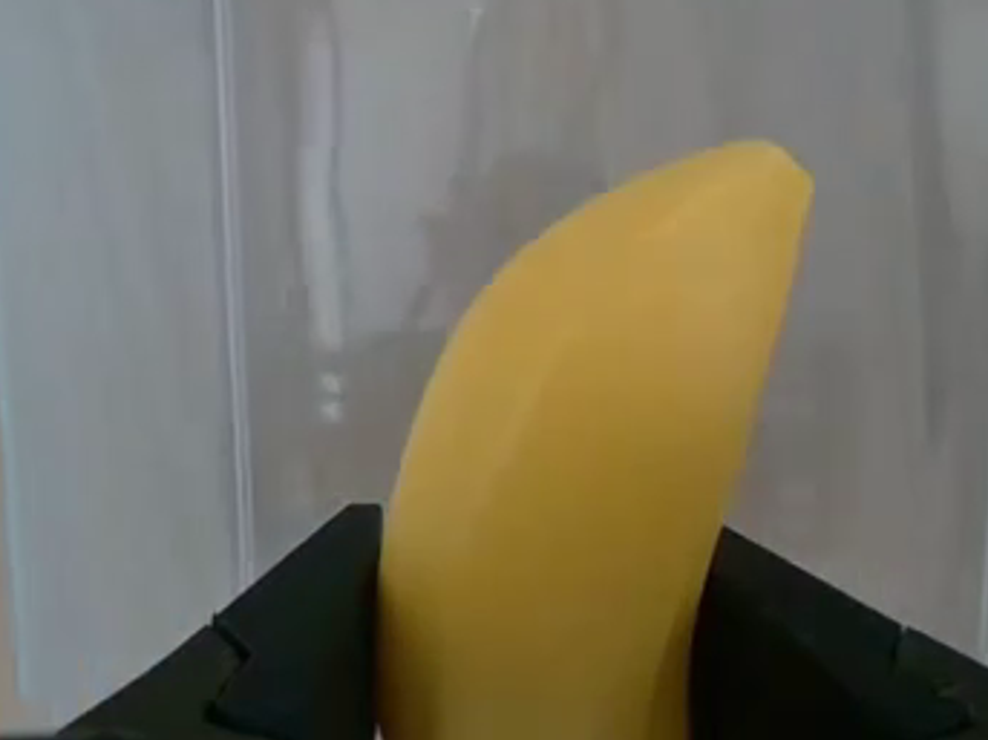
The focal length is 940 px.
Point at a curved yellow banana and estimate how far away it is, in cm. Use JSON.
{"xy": [583, 421], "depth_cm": 7.0}
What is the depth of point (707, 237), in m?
0.071
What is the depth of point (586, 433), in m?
0.070
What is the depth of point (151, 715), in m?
0.061
